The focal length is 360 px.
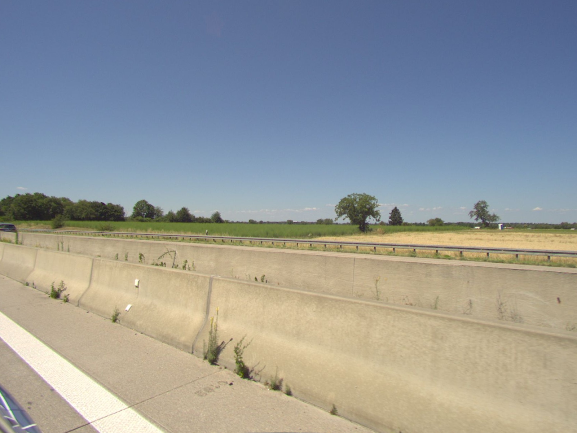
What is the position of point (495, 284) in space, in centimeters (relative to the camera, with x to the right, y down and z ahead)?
(244, 78, 425)

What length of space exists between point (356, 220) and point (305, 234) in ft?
58.1

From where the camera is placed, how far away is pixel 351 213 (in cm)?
6943

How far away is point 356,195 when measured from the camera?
233ft

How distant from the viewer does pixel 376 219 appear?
68.6 m

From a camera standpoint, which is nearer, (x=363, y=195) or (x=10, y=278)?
(x=10, y=278)

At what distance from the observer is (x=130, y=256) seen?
10176 millimetres

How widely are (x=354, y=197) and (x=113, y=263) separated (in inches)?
2515

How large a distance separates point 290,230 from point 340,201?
1822 cm

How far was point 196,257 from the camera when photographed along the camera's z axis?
8.11 meters

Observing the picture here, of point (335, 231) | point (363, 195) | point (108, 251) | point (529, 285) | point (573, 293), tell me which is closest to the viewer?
point (573, 293)

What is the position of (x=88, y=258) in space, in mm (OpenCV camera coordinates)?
(-6428, 1320, 11513)

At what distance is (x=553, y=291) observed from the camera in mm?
3856

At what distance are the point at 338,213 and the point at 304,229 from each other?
14.6 meters

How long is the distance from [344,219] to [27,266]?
62.0 meters

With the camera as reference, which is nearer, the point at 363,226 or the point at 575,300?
the point at 575,300

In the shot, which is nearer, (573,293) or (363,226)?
(573,293)

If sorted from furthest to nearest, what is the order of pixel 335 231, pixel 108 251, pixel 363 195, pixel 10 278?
pixel 363 195
pixel 335 231
pixel 108 251
pixel 10 278

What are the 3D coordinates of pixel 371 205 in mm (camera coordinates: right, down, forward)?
(15750, -2050, 67777)

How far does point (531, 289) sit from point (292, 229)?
57313 millimetres

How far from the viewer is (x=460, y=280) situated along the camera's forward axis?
4449 mm

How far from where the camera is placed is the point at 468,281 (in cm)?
441

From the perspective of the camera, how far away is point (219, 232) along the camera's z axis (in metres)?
55.5
